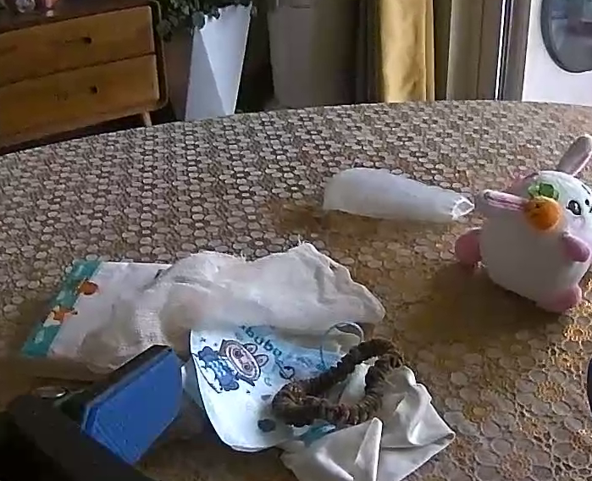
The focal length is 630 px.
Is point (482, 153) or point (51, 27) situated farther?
point (51, 27)

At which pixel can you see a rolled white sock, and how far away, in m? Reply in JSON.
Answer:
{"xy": [393, 196], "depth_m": 0.564}

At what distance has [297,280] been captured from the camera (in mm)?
438

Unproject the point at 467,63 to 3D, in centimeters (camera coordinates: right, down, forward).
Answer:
(52.1, -54.2, 184.4)

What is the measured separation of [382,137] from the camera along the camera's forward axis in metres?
0.731

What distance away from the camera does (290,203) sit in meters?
0.603

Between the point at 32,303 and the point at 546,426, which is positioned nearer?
the point at 546,426

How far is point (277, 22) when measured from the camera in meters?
1.941

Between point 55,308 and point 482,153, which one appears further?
point 482,153

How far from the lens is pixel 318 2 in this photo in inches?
72.43

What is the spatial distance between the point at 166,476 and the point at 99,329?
121mm

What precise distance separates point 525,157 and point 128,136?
0.477 m

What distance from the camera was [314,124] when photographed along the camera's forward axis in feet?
2.561

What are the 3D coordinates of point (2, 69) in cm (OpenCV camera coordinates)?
(-83.1, -45.3, 158.6)

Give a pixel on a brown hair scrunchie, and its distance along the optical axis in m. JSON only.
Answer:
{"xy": [338, 381], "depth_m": 0.372}

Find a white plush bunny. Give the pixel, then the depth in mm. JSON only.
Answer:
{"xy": [533, 233], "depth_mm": 408}

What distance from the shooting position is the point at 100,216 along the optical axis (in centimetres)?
59.6

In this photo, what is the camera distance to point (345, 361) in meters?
0.376

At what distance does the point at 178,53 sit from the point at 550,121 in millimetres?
1334

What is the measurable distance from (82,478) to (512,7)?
78.40 inches

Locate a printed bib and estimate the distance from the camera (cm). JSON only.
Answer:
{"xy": [245, 364], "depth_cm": 37.9}
